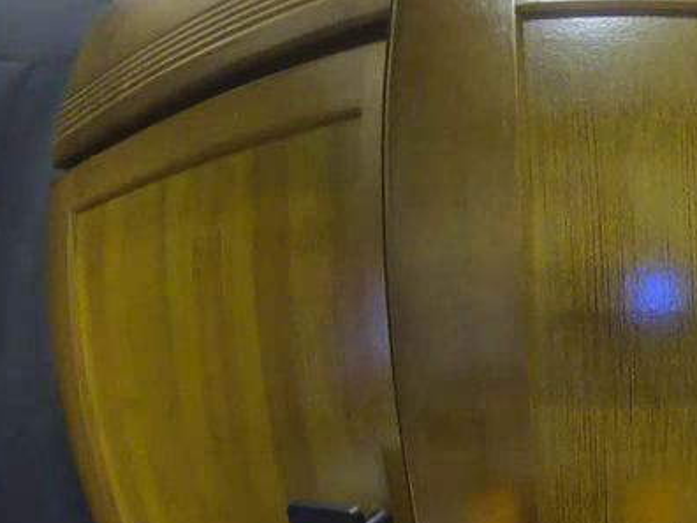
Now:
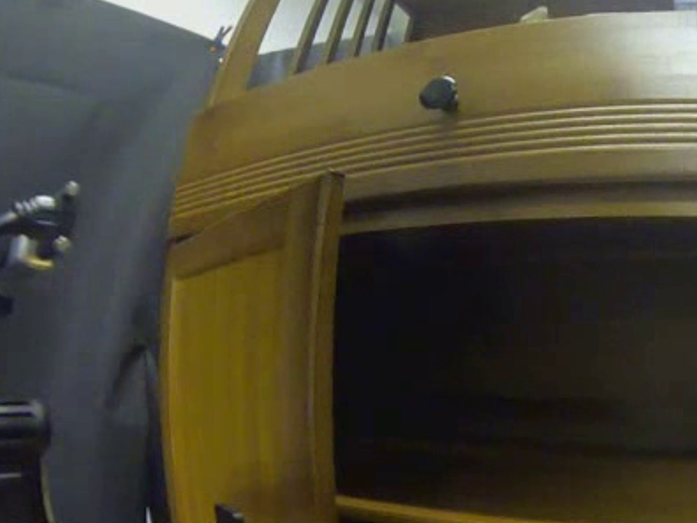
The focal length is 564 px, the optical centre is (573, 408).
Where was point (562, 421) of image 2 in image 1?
hidden
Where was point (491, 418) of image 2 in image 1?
hidden
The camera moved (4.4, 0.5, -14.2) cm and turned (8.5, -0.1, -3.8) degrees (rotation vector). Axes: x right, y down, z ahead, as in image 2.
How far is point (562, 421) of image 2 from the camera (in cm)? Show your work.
Same point in image 1: hidden, so can't triangulate
Depth by eye ≈ 71.4 cm
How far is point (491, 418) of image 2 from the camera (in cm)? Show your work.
Same point in image 1: hidden, so can't triangulate
Depth by eye ≈ 73.4 cm
